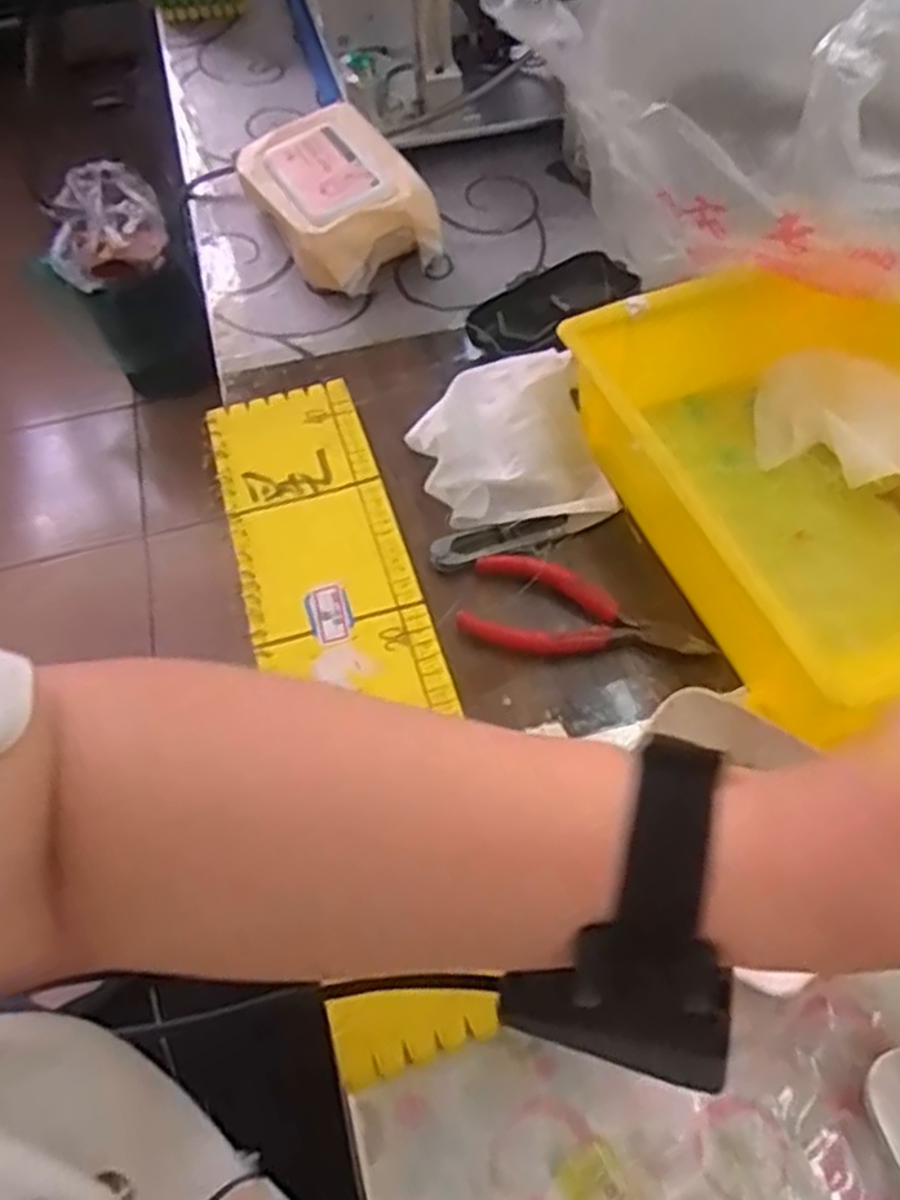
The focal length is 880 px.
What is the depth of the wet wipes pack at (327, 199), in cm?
59.9
